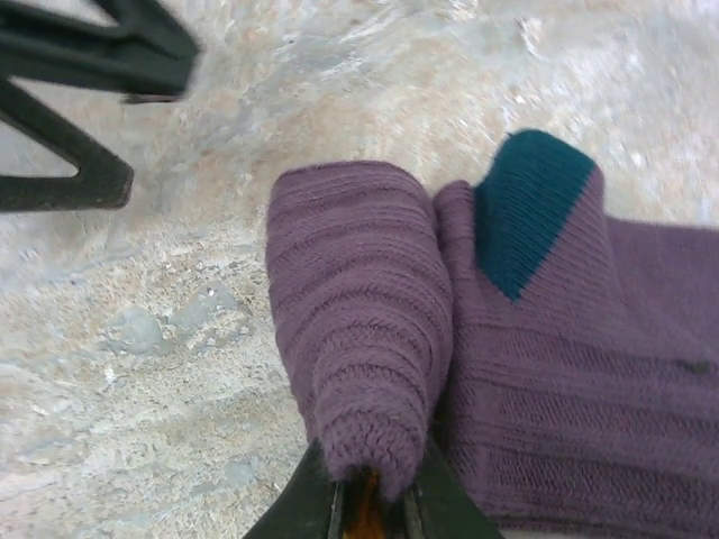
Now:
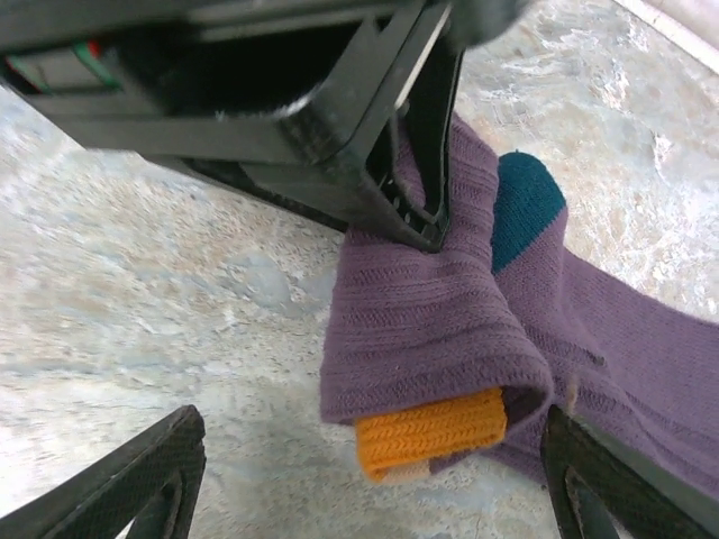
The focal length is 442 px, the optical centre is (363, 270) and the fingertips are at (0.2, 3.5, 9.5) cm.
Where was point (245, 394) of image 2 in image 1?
[129, 443]
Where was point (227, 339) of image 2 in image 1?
[109, 397]
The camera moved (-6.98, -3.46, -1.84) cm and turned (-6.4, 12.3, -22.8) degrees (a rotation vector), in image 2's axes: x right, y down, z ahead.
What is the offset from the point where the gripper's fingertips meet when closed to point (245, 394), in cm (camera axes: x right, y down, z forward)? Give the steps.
Same point in image 1: (129, 443)
Lens distortion: small
With the camera's turn undone = (129, 443) rotated by (6.4, -12.3, 22.8) degrees = (-49, 276)
Disparity in x = -49 - 245 = -294 px
Pixels from centre = -49 - 363 = -412 px
Depth = (focal length × move right - pixels from centre × move ahead) / disparity = (442 × (-6.98) - (-412) × (-1.84)) / (-294) = (-3085.16 - 758.08) / (-294) = -3843.24 / (-294) = 13.1 cm
Right of the camera = (x - centre x) × depth / focal length = (245 - 363) × 13.1 / 442 = -3.5 cm
Down from the camera = (y - centre y) × depth / focal length = (394 - 270) × 13.1 / 442 = 3.7 cm
From the fingertips = (right, down, depth) - fingertips = (-3.5, 3.7, 13.1) - (0.2, 3.5, 9.5) = (-3.7, 0.2, 3.6) cm
If I closed now, would that point be between the fingertips? no
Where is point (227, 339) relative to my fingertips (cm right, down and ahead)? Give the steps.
Same point in image 1: (109, 397)
Lens distortion: small
With the camera's turn undone = (109, 397) rotated by (6.4, -12.3, 22.8) degrees = (-57, 218)
Disparity in x = -57 - 227 = -284 px
Pixels from centre = -57 - 363 = -420 px
Depth = (focal length × move right - pixels from centre × move ahead) / disparity = (442 × (-6.98) - (-420) × (-1.84)) / (-284) = (-3085.16 - 772.8) / (-284) = -3857.96 / (-284) = 13.6 cm
Right of the camera = (x - centre x) × depth / focal length = (227 - 363) × 13.6 / 442 = -4.2 cm
Down from the camera = (y - centre y) × depth / focal length = (339 - 270) × 13.6 / 442 = 2.1 cm
From the fingertips = (right, down, depth) - fingertips = (-4.2, 2.1, 13.6) - (0.2, 3.5, 9.5) = (-4.4, -1.4, 4.1) cm
If I closed now, would that point be between the fingertips? no
